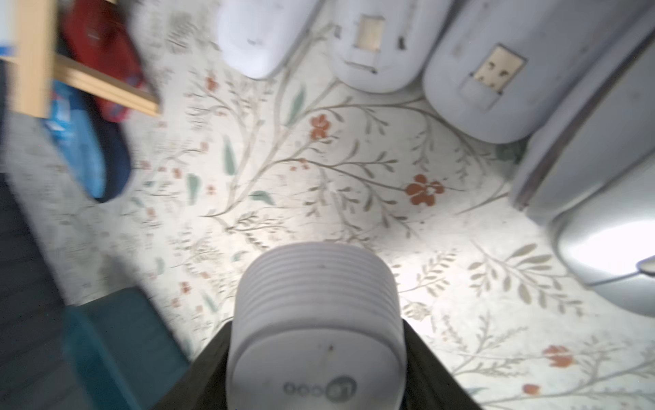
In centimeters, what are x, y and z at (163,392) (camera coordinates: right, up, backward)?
(-17.4, -20.2, -26.0)

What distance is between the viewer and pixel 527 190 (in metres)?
0.075

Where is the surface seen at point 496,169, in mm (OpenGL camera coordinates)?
(92, 15, -117)

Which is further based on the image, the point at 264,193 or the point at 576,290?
the point at 264,193

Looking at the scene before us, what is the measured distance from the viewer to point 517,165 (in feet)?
0.371

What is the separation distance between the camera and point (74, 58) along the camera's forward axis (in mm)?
247

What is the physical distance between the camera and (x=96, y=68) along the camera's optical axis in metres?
0.232

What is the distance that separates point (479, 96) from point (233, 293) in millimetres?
245

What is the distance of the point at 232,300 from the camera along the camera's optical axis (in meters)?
0.239

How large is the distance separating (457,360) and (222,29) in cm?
24.4

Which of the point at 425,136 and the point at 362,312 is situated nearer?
the point at 362,312

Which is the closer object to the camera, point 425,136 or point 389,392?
point 389,392

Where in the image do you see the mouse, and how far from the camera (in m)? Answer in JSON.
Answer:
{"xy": [316, 336], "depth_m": 0.059}

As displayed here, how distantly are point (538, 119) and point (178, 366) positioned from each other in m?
0.397

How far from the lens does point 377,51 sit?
0.360 feet

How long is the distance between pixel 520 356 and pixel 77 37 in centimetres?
44.7

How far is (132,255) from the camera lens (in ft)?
1.056

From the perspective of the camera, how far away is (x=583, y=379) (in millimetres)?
118
